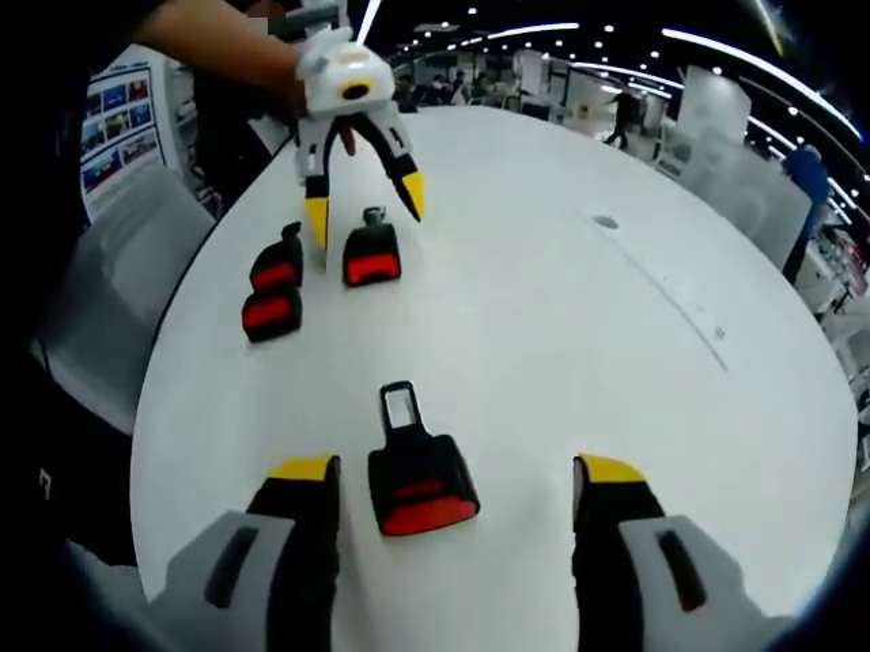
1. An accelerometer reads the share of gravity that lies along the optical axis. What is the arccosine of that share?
41 degrees
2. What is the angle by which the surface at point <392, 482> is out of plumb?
81 degrees
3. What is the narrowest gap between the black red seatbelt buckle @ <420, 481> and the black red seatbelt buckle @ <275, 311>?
8.8cm
